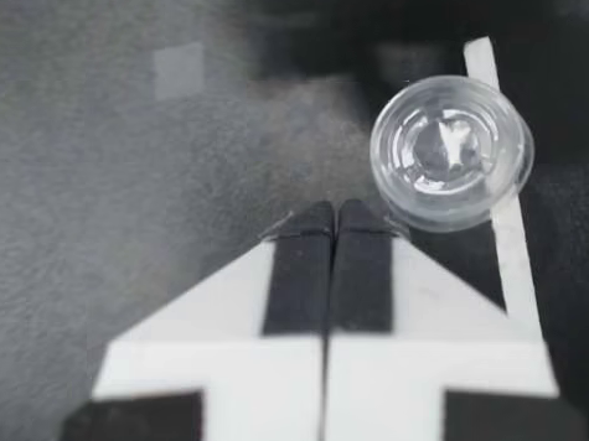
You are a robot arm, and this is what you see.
If you stretched a string from the spot at (288, 123) straight to the spot at (449, 35), how long would it be (cm)? A rough figure will do. Leave out the unit.
=> 6
Depth reading at the spot at (288, 123) (cm)? A rough figure will do. Leave out the unit.
=> 28
camera to the spot at (556, 188) distance pls
In cm, please. A rough figure will do. Leave out the unit.
=> 25
Is the spot at (449, 35) out past 60 centimetres from the camera?
=> No.
At what distance from the camera does the spot at (242, 91) appear (cm)? A rough figure will do. Leave out the unit.
=> 29
I want to know how far the spot at (401, 47) is from the camera. In cm, please. A rough figure will do. Leave out the unit.
=> 28
Tell me how far into the scene the spot at (31, 271) sits, measured from the camera. In cm, please. A rough figure will do. Leave out the unit.
=> 29
